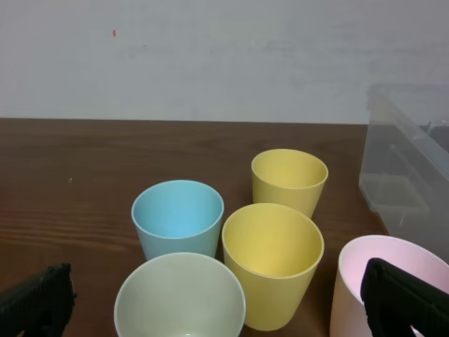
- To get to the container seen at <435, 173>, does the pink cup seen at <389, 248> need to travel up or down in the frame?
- Up.
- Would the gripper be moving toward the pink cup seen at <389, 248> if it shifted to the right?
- Yes.
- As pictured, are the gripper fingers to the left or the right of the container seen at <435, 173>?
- Left.
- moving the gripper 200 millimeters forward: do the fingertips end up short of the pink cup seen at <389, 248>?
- No.
